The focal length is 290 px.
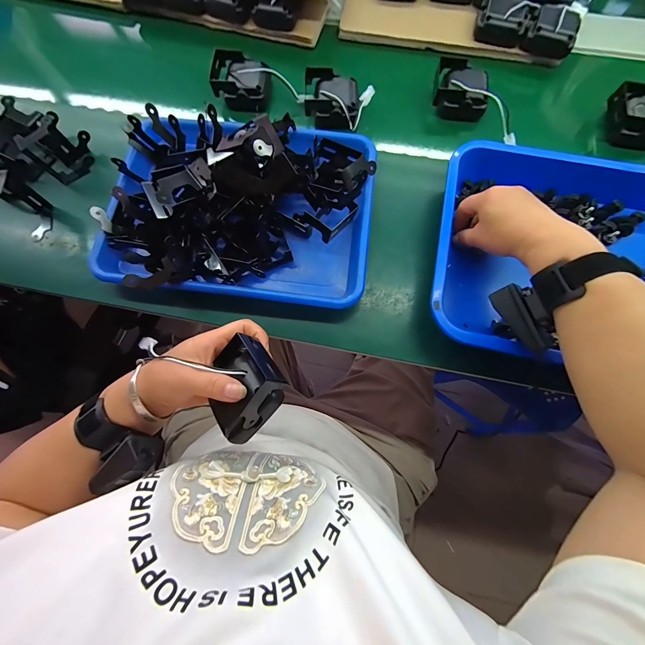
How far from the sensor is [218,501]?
24.0 cm

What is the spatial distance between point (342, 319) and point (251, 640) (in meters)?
0.279

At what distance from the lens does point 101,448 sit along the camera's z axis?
28.1 cm

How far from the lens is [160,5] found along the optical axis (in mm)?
483

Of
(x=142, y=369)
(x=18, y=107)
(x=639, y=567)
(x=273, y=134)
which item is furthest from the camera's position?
(x=18, y=107)

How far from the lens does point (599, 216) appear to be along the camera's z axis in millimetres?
372

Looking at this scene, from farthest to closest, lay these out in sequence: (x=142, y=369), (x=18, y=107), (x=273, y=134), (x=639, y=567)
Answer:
(x=18, y=107), (x=273, y=134), (x=142, y=369), (x=639, y=567)

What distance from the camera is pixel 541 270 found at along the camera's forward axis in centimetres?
25.1

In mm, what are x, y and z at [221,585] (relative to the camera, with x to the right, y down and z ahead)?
(-68, 178, 195)

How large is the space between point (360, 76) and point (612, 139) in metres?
0.391

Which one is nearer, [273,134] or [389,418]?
[273,134]

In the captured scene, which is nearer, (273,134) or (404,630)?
(404,630)

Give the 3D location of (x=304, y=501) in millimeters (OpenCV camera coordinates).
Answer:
(-14, 147, 236)

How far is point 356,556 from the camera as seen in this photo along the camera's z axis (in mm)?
199

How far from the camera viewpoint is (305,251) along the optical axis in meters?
0.374

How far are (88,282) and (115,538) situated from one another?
310 millimetres

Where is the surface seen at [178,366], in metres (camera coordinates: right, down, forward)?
(-0.127, 0.039, 0.255)

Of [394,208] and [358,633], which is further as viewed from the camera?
[394,208]

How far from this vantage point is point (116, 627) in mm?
164

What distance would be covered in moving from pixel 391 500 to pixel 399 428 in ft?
0.372

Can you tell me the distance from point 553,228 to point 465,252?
0.120 m

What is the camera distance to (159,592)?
0.610ft

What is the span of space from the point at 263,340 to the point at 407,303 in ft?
0.605
